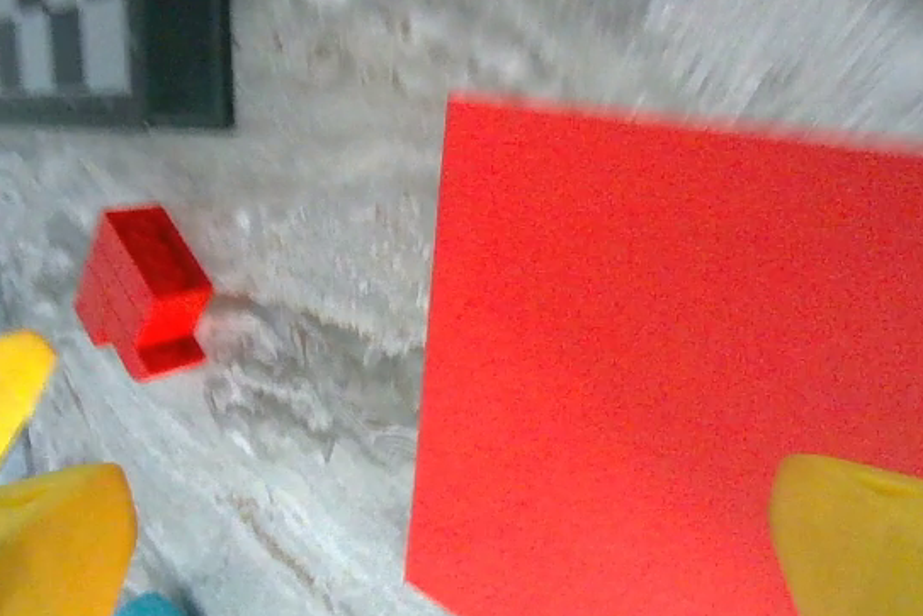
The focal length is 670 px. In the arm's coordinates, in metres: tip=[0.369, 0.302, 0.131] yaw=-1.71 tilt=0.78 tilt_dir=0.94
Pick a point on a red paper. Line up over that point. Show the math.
Red paper: pixel (675, 308)
Going straight down, the gripper lands at: (728, 334)
Offset right in the image ≈ -0.014 m
Offset up in the image ≈ 0.006 m
Image right, in the arm's axes = (cos(yaw), sin(yaw)) = (cos(-1.71), sin(-1.71)) = (-0.139, -0.990)
Image up, in the arm's axes = (-sin(yaw), cos(yaw)) = (0.990, -0.139)
Move = offset right × image right + offset up × image up = -0.014 × (-0.139, -0.990) + 0.006 × (0.990, -0.139) = (0.008, 0.013) m
Goal = tip + move = (0.369, 0.302) + (0.008, 0.013) = (0.377, 0.315) m
Length of the move = √(0.008² + 0.013²) = 0.015 m
Lined up to begin with (within 0.02 m)? 0.015 < 0.02, so yes
